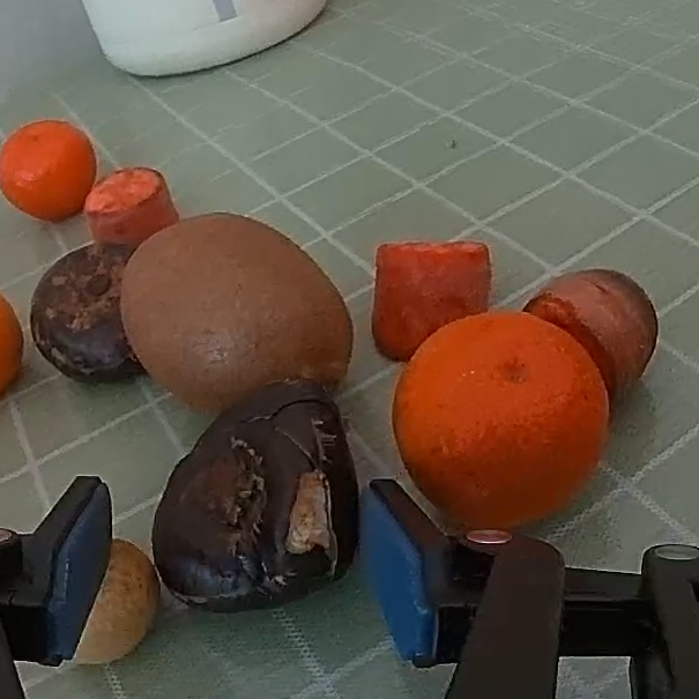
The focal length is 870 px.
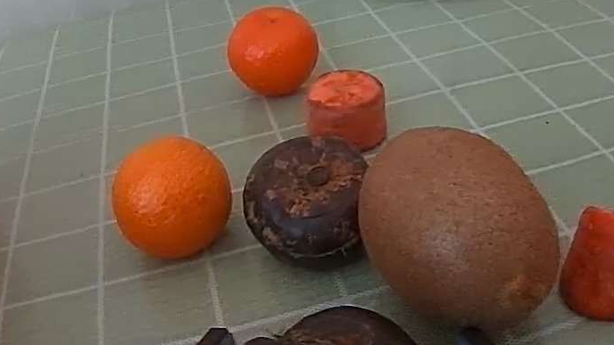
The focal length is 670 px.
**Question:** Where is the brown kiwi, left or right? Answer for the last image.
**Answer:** Right.

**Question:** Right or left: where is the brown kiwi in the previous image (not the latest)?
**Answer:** Left.

